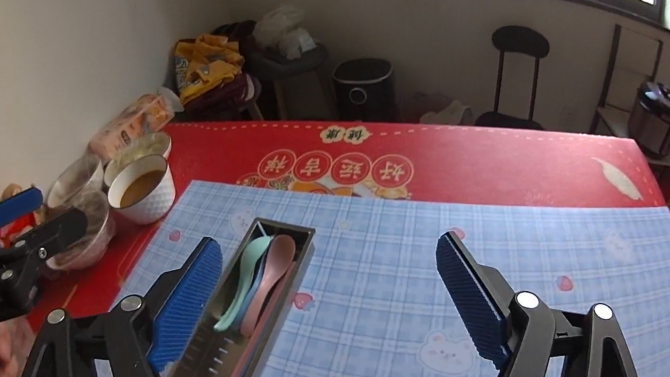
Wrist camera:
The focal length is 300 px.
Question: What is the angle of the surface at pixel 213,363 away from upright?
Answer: about 88°

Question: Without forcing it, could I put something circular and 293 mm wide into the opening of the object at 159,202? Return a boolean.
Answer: false

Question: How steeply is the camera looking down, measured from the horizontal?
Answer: about 45°

